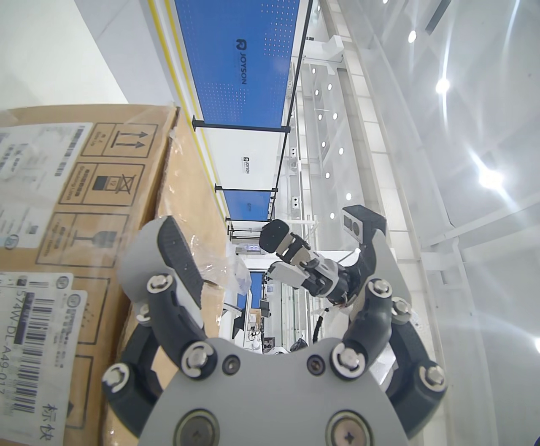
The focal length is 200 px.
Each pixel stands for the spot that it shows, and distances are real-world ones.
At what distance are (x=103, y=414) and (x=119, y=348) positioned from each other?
1.20 inches

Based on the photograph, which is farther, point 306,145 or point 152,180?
point 306,145

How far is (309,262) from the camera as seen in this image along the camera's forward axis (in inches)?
11.69

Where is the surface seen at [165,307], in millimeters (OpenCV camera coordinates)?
(-39, 30, 70)

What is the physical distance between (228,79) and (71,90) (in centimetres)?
211.3

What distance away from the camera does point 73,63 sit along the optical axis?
0.714ft

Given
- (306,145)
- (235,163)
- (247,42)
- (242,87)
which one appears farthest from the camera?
(306,145)

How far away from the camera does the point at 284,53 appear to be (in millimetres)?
1709

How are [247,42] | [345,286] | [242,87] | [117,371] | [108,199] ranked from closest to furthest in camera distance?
[117,371]
[108,199]
[345,286]
[247,42]
[242,87]

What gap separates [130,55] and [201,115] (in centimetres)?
120.7

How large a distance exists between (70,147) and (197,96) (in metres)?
2.426

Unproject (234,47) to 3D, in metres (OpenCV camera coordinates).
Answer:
(-0.357, -1.505, 1.666)

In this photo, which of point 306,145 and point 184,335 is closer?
point 184,335

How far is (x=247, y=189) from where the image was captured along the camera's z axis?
3.691 meters

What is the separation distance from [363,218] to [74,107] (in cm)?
31.4

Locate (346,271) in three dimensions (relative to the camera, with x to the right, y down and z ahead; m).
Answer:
(0.114, 0.078, 0.320)

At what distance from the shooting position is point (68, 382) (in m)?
0.091

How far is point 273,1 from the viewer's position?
137.9cm

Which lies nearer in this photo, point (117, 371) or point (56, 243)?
point (117, 371)

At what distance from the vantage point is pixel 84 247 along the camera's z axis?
0.114 meters

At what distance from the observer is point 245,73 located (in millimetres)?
1868

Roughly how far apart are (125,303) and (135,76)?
1656 millimetres

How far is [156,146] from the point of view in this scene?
0.473 ft
